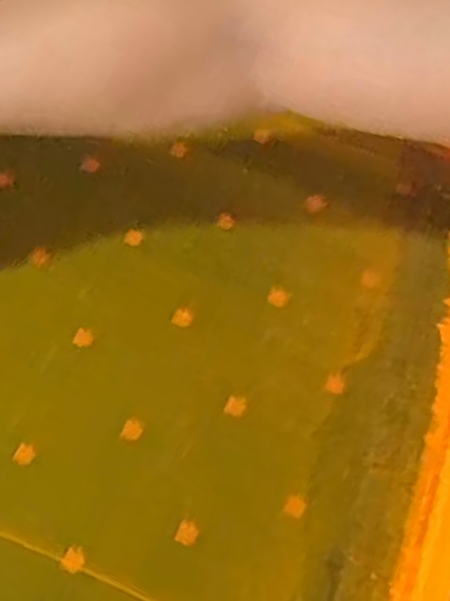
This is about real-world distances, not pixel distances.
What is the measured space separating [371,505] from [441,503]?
0.127 feet

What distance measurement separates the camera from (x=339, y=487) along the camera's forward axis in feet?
1.591

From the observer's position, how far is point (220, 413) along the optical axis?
19.28 inches

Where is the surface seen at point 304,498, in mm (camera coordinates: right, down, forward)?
(44, 111, 480)

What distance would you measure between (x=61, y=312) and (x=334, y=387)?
0.175 metres

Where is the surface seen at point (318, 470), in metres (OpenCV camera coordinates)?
(0.053, 0.097, 0.487)

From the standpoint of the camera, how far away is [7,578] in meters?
0.439

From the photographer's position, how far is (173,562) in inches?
17.87

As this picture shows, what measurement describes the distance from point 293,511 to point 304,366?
8.5 centimetres

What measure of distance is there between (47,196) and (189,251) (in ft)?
0.342

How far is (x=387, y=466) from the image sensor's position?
49.0 centimetres

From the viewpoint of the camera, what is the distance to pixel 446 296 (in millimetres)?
535

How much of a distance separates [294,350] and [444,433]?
0.321 ft

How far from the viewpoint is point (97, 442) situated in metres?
0.471

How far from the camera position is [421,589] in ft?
1.525

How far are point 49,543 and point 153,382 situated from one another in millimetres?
107

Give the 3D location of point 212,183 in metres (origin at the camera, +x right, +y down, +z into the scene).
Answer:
(-0.009, -0.081, 0.539)

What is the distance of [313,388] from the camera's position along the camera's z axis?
50.2 cm
